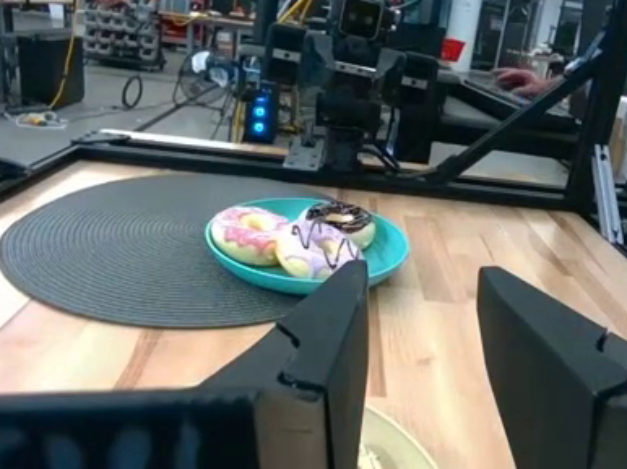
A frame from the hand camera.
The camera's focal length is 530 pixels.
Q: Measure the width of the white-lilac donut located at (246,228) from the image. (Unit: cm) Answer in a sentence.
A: The white-lilac donut located at (246,228) has a width of 6.0 centimetres.
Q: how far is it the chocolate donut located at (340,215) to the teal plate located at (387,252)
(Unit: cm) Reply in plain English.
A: Straight-line distance, the chocolate donut located at (340,215) to the teal plate located at (387,252): 5.6 centimetres.
